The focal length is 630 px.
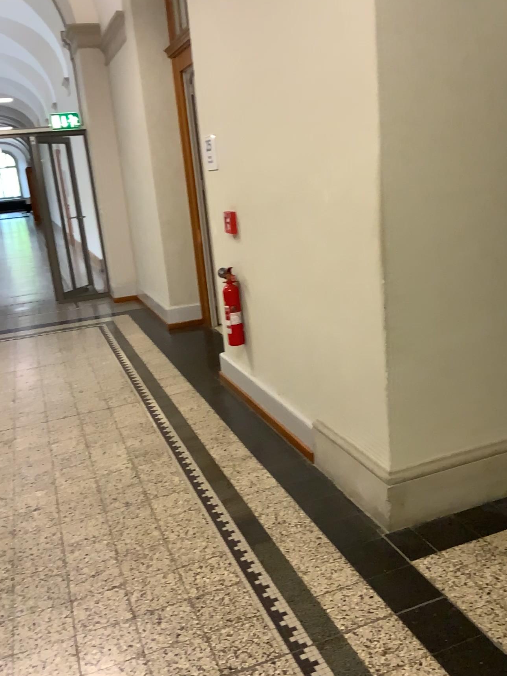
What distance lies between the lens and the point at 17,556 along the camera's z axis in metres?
2.68

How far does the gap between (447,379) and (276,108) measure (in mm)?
1505

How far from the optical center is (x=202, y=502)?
295cm

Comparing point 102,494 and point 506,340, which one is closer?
point 506,340

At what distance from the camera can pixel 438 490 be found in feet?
8.69

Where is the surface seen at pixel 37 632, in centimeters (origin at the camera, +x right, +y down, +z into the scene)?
(-75, 102, 221)

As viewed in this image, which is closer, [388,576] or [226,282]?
[388,576]

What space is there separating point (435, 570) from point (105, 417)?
8.14 ft

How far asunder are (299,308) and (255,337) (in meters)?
0.74

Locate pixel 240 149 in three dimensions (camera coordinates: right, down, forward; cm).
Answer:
(-7, -107, 354)

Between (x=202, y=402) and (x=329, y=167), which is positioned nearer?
(x=329, y=167)

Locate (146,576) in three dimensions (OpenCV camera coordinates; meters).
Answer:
(-0.41, 0.92, 2.44)

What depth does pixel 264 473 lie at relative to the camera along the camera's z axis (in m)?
3.17

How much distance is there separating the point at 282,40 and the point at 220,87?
1013mm

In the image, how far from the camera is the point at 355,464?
279 cm

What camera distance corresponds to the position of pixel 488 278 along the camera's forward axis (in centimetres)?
255

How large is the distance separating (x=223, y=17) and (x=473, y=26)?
1.70 metres

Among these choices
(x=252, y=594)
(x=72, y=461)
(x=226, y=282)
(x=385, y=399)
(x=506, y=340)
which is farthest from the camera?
(x=226, y=282)

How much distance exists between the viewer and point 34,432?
13.1 feet

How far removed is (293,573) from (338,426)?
0.77 m

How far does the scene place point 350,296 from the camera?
2597mm

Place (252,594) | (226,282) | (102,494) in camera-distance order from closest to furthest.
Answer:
(252,594)
(102,494)
(226,282)

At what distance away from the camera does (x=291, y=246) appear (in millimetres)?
3116
